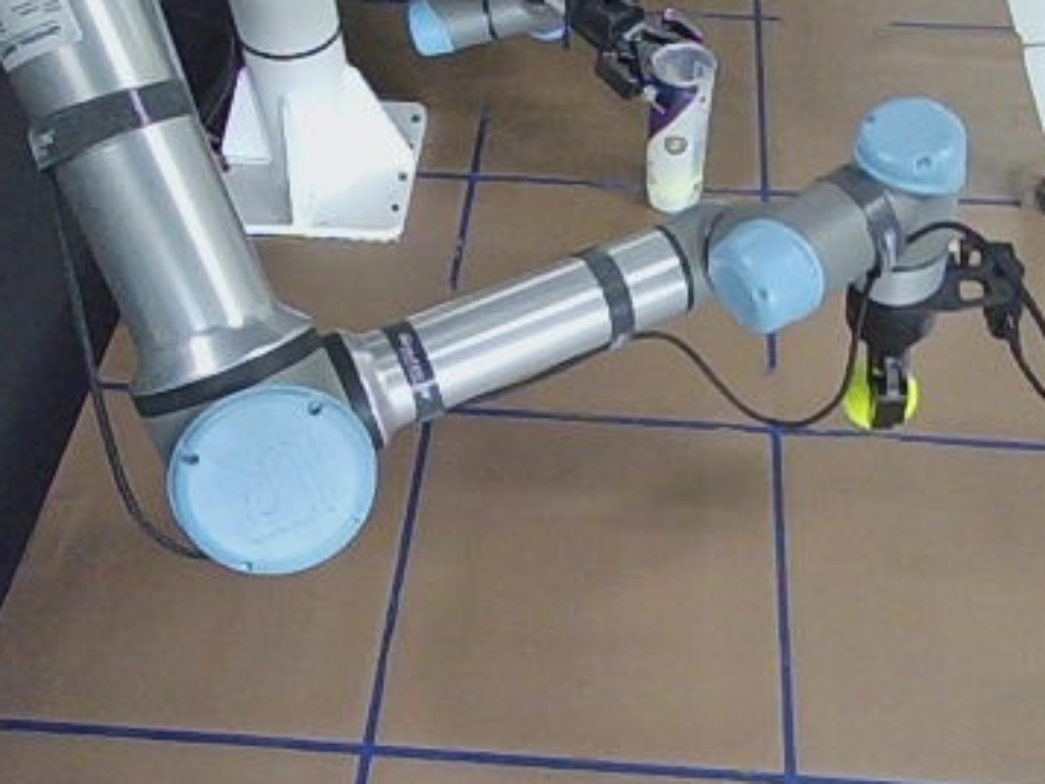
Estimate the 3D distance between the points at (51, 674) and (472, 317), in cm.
59.9
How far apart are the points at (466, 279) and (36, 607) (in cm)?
62.1
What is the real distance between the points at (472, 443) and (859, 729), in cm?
51.3
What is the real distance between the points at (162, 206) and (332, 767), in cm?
60.1
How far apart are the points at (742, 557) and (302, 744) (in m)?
0.48
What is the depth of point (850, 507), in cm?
117.9
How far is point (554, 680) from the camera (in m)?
1.06
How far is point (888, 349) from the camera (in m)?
0.91
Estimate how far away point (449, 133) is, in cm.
153.8
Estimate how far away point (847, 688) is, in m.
1.06
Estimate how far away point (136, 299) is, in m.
0.61
